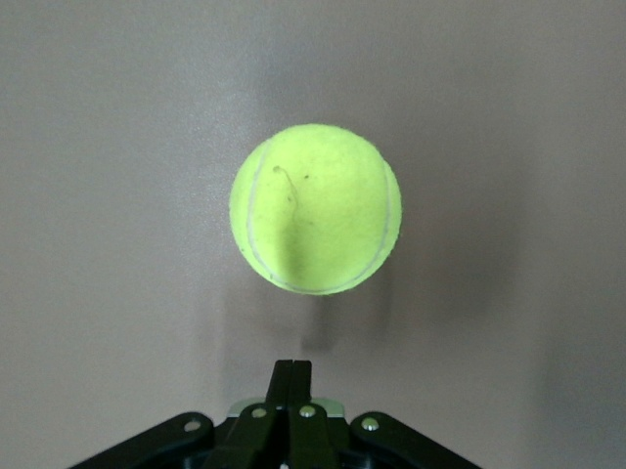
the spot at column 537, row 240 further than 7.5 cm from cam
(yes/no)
Yes
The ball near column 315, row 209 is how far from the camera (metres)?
The range from the camera to the ball near column 315, row 209 is 0.115 m.
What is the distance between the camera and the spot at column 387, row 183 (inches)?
The spot at column 387, row 183 is at a depth of 4.9 in.
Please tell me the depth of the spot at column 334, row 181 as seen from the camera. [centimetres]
From the viewpoint of this photo, the spot at column 334, row 181 is 11.5 cm away.
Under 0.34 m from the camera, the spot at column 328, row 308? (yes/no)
Yes
